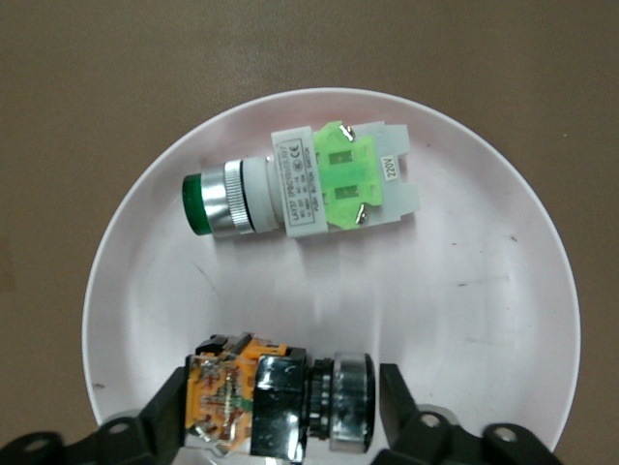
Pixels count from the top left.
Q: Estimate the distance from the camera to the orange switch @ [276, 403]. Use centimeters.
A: 12.3 cm.
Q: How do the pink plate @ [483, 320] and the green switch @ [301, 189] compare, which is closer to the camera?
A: The green switch.
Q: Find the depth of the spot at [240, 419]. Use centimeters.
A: 12.6 cm.
